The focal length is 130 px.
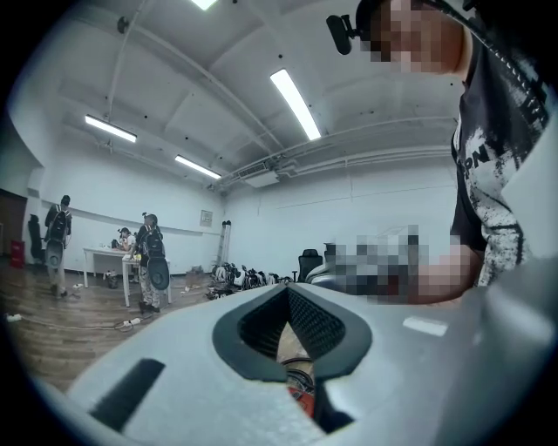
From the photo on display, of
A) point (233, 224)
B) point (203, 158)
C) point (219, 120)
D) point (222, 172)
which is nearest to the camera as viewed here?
point (219, 120)

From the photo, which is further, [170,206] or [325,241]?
[170,206]

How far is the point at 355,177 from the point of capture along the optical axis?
2760 millimetres

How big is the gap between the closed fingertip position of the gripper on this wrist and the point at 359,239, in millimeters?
2864

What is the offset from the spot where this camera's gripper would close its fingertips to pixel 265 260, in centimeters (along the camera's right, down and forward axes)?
(-51.2, 103.3, 342.3)

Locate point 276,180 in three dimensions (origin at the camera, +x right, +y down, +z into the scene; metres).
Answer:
(-0.190, -1.127, 3.520)

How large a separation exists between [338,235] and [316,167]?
157.9cm

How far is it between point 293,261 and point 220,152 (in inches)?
134.62

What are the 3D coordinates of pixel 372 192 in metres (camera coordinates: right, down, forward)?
(1.924, -0.624, 2.509)

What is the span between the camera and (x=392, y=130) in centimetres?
193.3

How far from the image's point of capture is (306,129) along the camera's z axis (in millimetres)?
1786

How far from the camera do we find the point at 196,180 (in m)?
3.713

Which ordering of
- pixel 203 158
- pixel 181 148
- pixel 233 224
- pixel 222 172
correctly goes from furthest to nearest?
pixel 233 224
pixel 222 172
pixel 203 158
pixel 181 148

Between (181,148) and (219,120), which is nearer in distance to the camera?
(219,120)

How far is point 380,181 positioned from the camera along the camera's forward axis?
2.452m

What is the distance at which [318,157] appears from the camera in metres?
2.968

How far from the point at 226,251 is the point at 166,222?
2153mm

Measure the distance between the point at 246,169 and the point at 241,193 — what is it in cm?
150.7

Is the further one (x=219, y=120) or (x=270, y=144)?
(x=270, y=144)

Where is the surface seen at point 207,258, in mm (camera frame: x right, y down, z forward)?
(-2717, 1302, 4200)

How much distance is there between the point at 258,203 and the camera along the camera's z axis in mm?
4083

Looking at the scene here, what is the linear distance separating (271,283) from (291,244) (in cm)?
107.2

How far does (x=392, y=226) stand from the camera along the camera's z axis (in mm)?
2194

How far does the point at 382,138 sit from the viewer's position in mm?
2187

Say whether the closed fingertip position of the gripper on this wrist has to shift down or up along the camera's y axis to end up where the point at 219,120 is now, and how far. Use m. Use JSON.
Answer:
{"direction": "up", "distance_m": 2.144}

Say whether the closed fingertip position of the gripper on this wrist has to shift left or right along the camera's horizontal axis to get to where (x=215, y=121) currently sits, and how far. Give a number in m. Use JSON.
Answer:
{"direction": "left", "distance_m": 1.416}

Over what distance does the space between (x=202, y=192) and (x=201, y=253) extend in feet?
6.889
